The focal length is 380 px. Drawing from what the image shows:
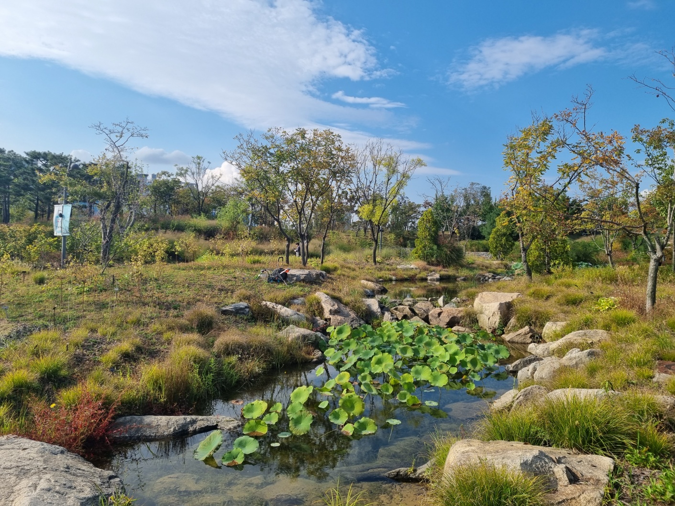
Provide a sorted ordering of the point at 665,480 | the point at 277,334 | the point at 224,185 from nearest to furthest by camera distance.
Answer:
the point at 665,480 < the point at 277,334 < the point at 224,185

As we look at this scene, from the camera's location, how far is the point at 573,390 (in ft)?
13.9

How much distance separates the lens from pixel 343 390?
635cm

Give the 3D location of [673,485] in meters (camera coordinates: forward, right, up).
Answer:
(2.82, 2.52, -1.74)

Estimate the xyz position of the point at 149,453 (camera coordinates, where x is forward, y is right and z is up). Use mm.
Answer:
(4637, -2317, -2473)

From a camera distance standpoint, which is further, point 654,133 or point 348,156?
point 348,156

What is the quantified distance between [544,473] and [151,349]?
20.7 ft

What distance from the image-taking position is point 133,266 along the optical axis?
10.2m

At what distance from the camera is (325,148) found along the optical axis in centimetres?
1634

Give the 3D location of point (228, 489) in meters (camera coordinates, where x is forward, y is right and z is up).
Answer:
(4.00, -1.16, -2.51)

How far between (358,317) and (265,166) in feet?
26.7

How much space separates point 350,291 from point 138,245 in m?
7.16

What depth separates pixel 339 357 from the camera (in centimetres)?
768

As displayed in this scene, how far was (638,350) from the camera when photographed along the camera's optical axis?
18.1 ft

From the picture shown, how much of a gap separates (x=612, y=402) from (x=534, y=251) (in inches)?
560

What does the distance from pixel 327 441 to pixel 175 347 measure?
3391 mm

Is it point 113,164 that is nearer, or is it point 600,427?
point 600,427

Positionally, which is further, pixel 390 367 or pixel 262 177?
pixel 262 177

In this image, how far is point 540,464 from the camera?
124 inches

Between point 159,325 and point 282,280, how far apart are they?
539 centimetres

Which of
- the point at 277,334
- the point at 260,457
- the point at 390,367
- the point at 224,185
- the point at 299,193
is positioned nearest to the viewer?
the point at 260,457

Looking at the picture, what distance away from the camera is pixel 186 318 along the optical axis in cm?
820

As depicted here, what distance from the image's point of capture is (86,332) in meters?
6.73
